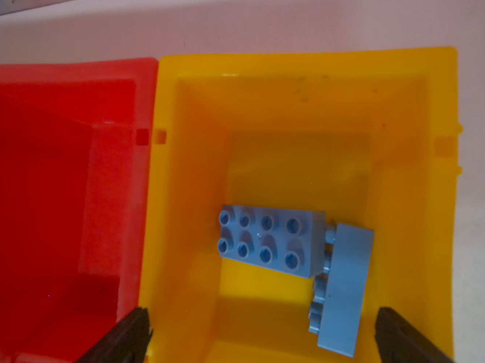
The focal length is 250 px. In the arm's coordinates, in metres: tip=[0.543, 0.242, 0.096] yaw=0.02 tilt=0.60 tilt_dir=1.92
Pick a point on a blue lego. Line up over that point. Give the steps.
Blue lego: at (274, 239)
Where the gripper would land: (279, 270)
Error right in the image: about 0.001 m
Error up in the image: about 0.025 m
Image right, in the arm's axes = (cos(yaw), sin(yaw)) = (cos(0.02), sin(0.02)) = (1.000, 0.020)
Image up, in the arm's axes = (-sin(yaw), cos(yaw)) = (-0.020, 1.000)
Move = error right * image right + error up * image up = 0.001 * (1.000, 0.020) + 0.025 * (-0.020, 1.000) = (0.001, 0.025) m
Goal = tip + move = (0.543, 0.242) + (0.001, 0.025) = (0.544, 0.267) m
Distance to move = sqrt(0.001^2 + 0.025^2) = 0.025 m
Lined up before moving (within 0.02 m)? 0.025 >= 0.02, so no
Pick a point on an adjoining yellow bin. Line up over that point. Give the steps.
Adjoining yellow bin: at (330, 133)
Where the gripper would land: (279, 270)
Error right in the image: about 0.036 m
Error up in the image: about 0.088 m
Image right, in the arm's axes = (cos(yaw), sin(yaw)) = (cos(0.02), sin(0.02)) = (1.000, 0.020)
Image up, in the arm's axes = (-sin(yaw), cos(yaw)) = (-0.020, 1.000)
Move = error right * image right + error up * image up = 0.036 * (1.000, 0.020) + 0.088 * (-0.020, 1.000) = (0.034, 0.089) m
Goal = tip + move = (0.543, 0.242) + (0.034, 0.089) = (0.577, 0.331) m
Distance to move = sqrt(0.034^2 + 0.089^2) = 0.095 m
Lined up before moving (within 0.02 m)? 0.095 >= 0.02, so no
